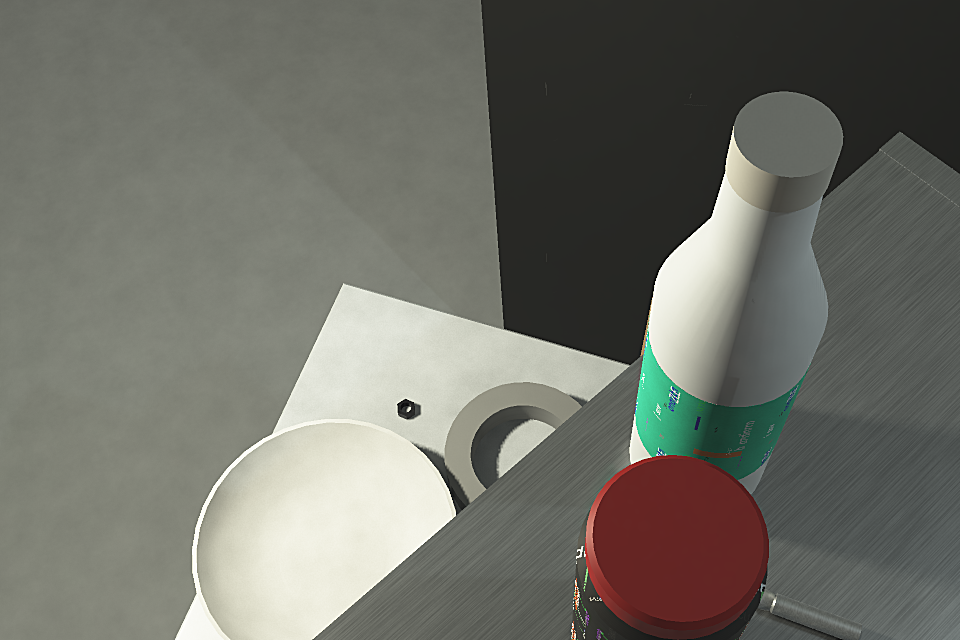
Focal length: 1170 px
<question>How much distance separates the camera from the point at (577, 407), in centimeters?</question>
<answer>about 86.0 cm</answer>
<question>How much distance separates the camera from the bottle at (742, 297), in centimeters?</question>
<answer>about 36.9 cm</answer>
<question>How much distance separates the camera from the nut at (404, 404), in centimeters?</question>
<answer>about 89.1 cm</answer>
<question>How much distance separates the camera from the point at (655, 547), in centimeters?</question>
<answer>about 35.3 cm</answer>
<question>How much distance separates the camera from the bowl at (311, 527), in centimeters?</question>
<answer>about 84.6 cm</answer>
